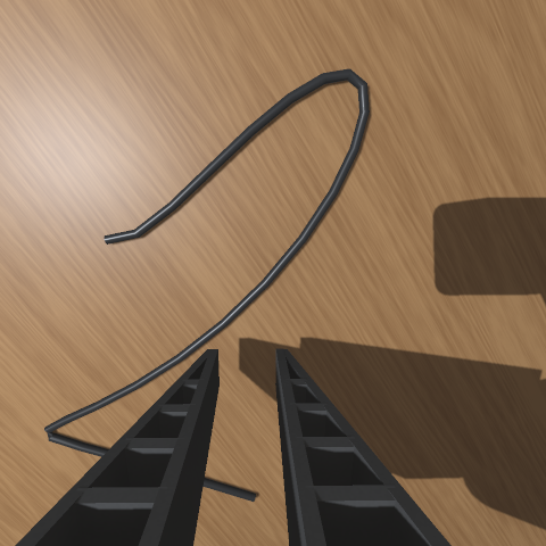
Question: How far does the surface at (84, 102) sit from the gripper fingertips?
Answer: about 4.5 inches

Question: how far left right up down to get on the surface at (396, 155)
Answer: right: 2.3 inches; up: 3.1 inches

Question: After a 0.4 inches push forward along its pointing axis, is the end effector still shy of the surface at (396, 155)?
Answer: yes

